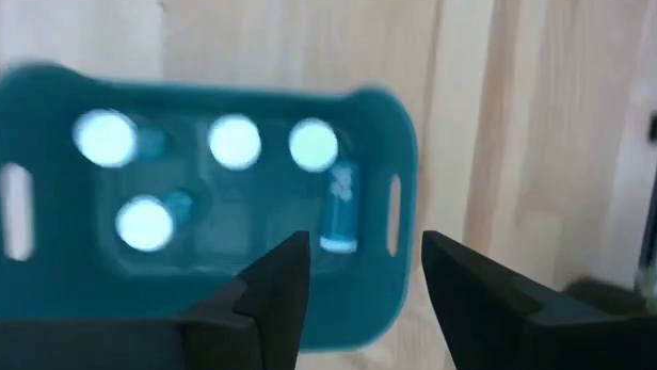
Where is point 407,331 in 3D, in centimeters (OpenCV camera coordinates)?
(6.6, 12.1, 28.2)

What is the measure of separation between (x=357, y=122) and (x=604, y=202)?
0.244m

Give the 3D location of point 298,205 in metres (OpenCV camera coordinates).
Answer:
(-0.022, 0.015, 0.254)

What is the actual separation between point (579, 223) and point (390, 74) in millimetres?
214

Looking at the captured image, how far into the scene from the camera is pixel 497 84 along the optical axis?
10.58 inches

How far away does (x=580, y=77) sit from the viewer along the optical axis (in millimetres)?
280

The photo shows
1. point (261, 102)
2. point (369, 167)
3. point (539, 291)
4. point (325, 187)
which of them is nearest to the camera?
point (539, 291)

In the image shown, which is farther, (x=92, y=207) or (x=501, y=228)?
(x=501, y=228)

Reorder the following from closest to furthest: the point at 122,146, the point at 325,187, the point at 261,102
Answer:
the point at 122,146 → the point at 261,102 → the point at 325,187

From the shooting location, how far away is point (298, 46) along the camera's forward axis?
0.242 metres

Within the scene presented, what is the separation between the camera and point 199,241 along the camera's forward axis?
246 millimetres

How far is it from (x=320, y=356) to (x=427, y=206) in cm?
14.6

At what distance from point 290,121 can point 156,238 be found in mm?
115

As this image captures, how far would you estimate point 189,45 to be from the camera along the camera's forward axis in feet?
0.758

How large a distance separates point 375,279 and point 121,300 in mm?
157

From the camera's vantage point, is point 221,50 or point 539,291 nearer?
point 539,291

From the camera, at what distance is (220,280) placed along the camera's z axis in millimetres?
245

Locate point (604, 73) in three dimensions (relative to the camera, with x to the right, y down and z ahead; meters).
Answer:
(0.232, -0.094, 0.283)

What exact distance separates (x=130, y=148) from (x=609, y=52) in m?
0.363

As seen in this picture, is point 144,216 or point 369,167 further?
point 369,167

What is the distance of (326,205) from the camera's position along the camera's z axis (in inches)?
9.82

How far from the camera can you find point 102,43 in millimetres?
223

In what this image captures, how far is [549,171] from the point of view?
0.285 m
